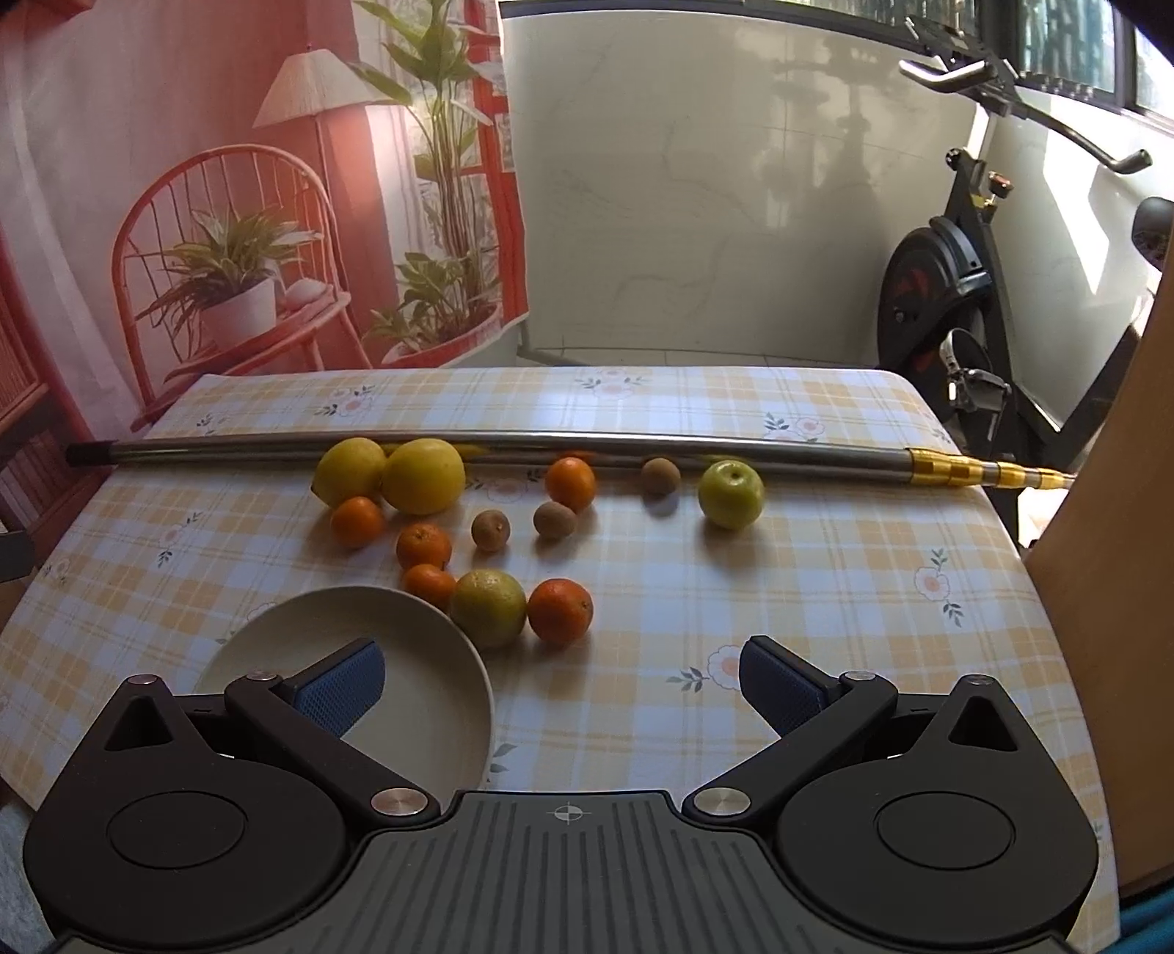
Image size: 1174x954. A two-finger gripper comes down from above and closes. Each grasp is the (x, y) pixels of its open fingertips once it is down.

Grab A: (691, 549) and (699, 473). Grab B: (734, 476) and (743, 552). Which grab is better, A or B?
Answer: B

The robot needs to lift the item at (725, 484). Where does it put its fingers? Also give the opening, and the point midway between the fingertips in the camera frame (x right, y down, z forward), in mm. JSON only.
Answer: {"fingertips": [[678, 505], [777, 512]], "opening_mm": 73, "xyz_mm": [117, -3, 378]}

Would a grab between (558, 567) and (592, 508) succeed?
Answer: No

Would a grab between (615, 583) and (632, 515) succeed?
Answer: No

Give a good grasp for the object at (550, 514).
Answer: [[541, 563], [573, 500]]

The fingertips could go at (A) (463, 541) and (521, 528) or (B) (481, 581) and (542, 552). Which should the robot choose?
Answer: A

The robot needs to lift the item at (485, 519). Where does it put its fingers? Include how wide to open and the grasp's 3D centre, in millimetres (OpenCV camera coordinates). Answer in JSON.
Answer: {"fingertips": [[464, 553], [522, 526]], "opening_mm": 46, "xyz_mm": [-49, 19, 382]}

